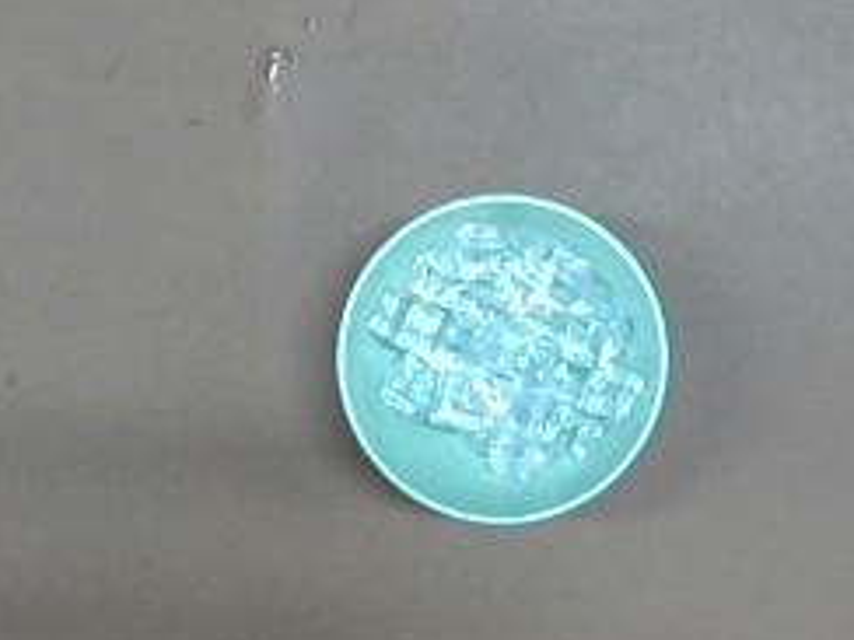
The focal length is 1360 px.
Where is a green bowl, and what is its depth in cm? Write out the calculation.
Position in the image: (435, 470)
Opposite edges: (337, 360), (666, 360)
Apparent size = 666 - 337 = 329 px
True size: about 13.7 cm
Depth = focal length * true size / apparent size = 1360 * 13.7 / 329 = 56.6 cm
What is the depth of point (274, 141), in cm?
59.1
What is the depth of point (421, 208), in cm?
59.5
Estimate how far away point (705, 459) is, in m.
0.609
